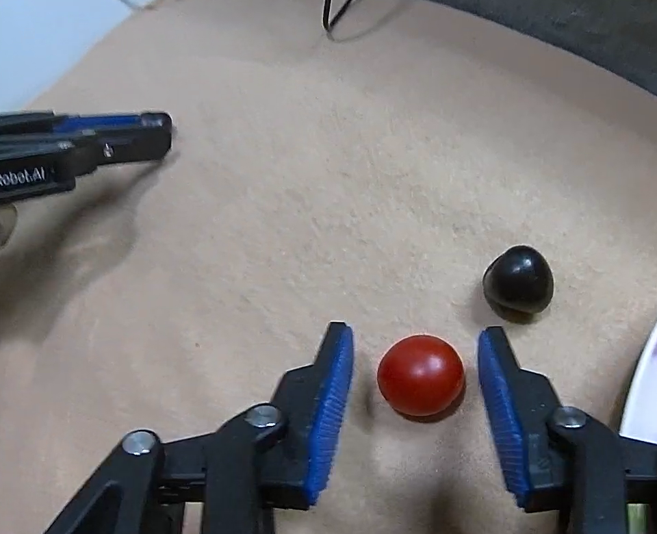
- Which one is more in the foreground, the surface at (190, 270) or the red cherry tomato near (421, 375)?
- The red cherry tomato near (421, 375)
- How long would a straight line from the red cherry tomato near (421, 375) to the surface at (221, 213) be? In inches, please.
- Around 4.6 in
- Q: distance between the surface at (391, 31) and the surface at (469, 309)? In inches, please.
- Around 7.2 in
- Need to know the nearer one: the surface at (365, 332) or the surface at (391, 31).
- The surface at (365, 332)
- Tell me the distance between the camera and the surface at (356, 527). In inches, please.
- Around 4.4 in
